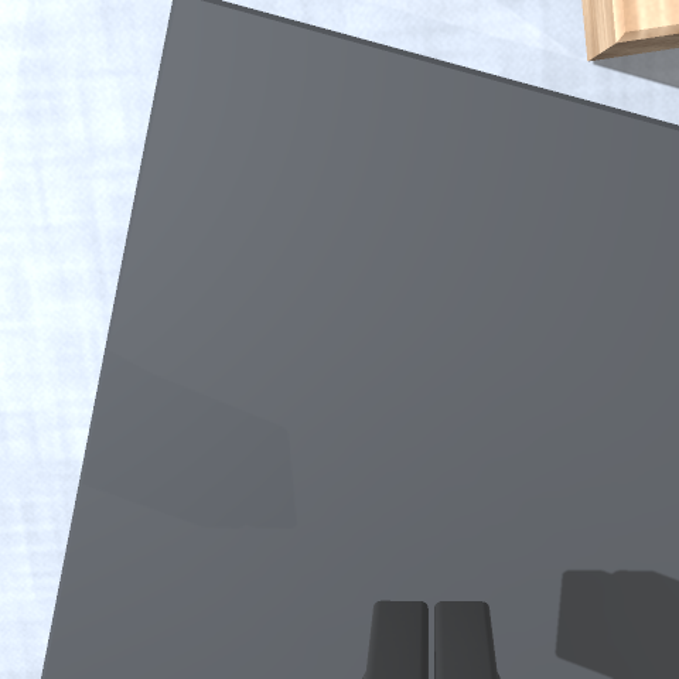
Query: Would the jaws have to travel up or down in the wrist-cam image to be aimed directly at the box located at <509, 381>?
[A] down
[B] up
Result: B
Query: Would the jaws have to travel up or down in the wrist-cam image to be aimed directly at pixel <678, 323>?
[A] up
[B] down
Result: A
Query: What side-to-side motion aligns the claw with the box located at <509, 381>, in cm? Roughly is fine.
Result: right by 1cm
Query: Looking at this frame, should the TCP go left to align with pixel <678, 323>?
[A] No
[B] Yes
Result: A
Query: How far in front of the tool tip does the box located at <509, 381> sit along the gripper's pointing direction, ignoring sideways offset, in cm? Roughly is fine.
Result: 3cm
